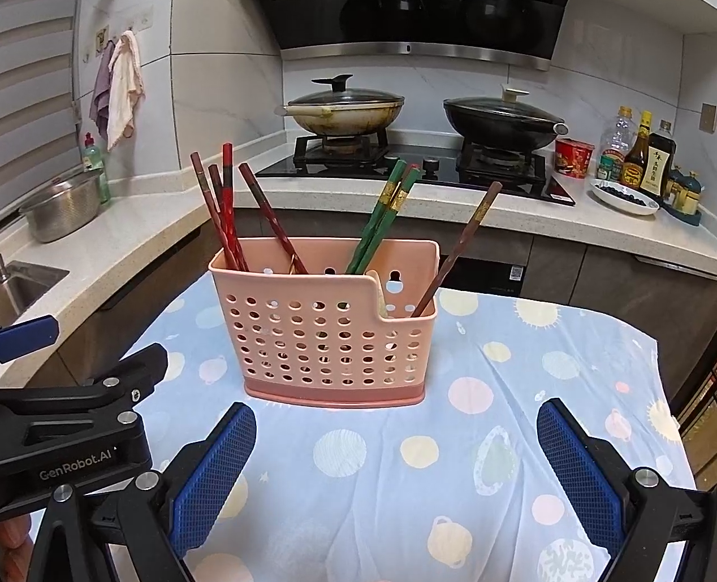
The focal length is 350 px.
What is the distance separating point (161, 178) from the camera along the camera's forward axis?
76.9 cm

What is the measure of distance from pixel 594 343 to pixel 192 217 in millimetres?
737

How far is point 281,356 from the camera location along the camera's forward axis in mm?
302

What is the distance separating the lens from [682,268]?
0.520 metres

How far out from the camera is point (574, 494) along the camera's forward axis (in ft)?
0.238

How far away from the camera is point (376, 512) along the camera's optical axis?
0.235 metres

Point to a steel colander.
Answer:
[62,205]

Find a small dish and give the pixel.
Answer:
(625, 196)

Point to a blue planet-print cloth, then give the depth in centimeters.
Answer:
(396, 494), 24.7 centimeters

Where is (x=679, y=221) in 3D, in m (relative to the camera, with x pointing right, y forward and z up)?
(0.877, 0.653, 0.212)

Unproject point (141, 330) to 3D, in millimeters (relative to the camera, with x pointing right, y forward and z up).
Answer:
(-403, 556, -67)

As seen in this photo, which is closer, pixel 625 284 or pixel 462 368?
pixel 462 368

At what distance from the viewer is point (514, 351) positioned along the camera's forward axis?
0.378 meters

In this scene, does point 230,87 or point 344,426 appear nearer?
point 344,426

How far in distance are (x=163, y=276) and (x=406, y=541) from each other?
60.3cm

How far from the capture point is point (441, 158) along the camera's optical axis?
92.0 cm

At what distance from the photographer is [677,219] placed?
2.189 ft

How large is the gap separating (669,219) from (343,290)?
3.120 feet

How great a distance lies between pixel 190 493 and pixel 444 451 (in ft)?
0.844

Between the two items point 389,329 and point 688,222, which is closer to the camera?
point 389,329

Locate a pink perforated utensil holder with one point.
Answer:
(333, 332)
